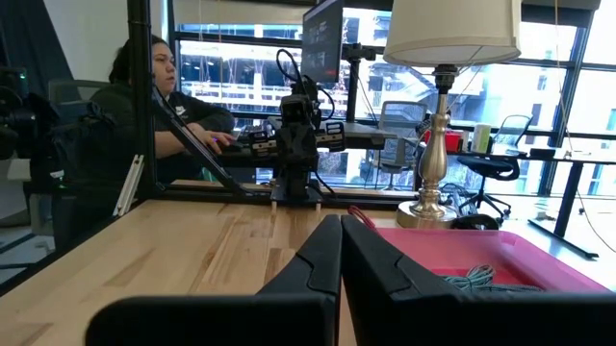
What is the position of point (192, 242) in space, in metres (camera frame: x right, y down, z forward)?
(-0.214, 0.124, 0.549)

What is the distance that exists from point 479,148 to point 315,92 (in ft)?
6.729

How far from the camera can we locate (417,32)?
1.806 feet

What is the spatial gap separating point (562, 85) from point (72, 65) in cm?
501.9

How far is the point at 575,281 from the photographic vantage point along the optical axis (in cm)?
40.7

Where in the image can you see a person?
(201,114)

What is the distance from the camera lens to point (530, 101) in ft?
11.745

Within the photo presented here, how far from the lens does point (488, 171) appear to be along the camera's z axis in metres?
2.984

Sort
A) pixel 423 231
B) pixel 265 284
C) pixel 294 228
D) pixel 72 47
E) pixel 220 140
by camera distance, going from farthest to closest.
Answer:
pixel 72 47 → pixel 220 140 → pixel 294 228 → pixel 423 231 → pixel 265 284

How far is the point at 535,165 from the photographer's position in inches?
140.62

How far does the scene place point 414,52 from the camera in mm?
581

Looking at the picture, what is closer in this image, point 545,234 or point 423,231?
point 423,231

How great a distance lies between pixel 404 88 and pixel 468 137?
142.8cm

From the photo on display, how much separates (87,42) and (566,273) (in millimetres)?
3587

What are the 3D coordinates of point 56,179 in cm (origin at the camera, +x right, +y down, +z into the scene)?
(-61.4, 1.6, 73.4)

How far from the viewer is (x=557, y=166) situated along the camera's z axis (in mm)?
3580

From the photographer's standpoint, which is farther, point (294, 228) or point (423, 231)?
point (294, 228)

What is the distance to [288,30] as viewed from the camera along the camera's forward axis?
3.325 m
